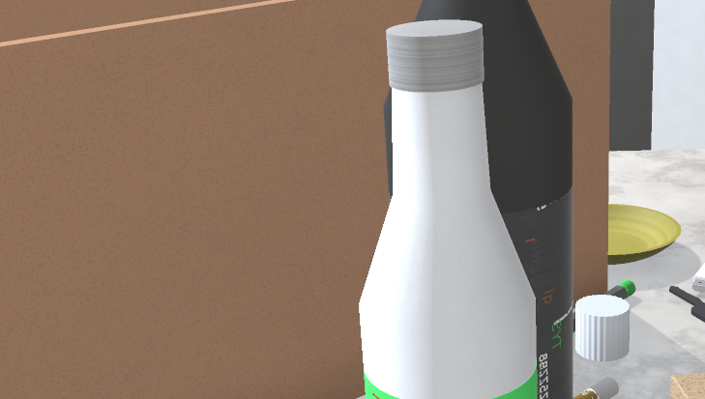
**So how far is the bottle at pixel x=445, y=263 from the key at pixel x=702, y=308?**
about 14.5 inches

**So how far is the battery at pixel x=594, y=397 from the cap at pixel x=602, y=327?**
about 2.3 inches

**So how far is pixel x=532, y=264 from pixel x=129, y=322?**
about 7.5 inches

**So how far is pixel x=564, y=243 from pixel x=290, y=268?**
about 6.3 inches

**So how far is pixel x=119, y=265 from pixel x=109, y=142?**
about 2.2 inches

**what is distance of the battery at pixel x=594, y=397 to the camera**
about 21.0 inches

**How far is the cap at pixel x=602, y=327 beyond the bottle at pixel x=445, y=263 as seen from the camera?**
about 10.1 inches

**Tell me the distance from the viewpoint to pixel x=119, y=265.**
about 18.5 inches

